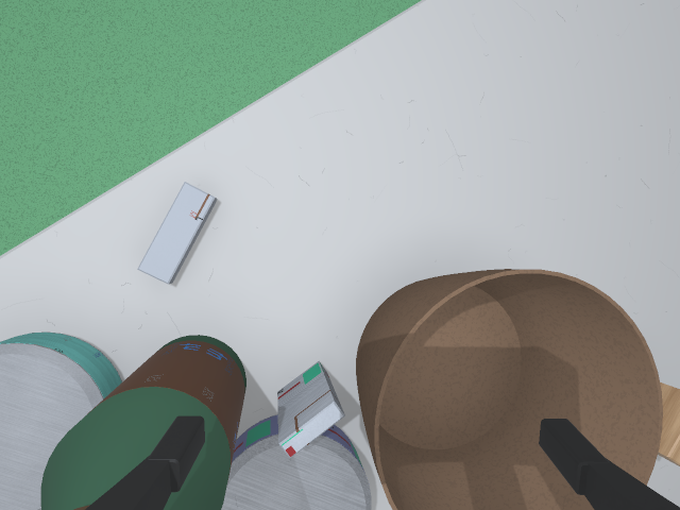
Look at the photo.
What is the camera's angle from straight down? 9 degrees
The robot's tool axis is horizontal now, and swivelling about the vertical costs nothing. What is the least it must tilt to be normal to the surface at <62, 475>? 28 degrees
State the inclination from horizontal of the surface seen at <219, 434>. 90 degrees
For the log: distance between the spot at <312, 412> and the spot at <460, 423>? 12 centimeters
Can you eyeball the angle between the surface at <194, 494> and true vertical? 28 degrees
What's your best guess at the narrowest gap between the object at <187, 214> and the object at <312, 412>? 9 centimeters
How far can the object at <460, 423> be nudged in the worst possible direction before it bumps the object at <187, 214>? 11 centimeters
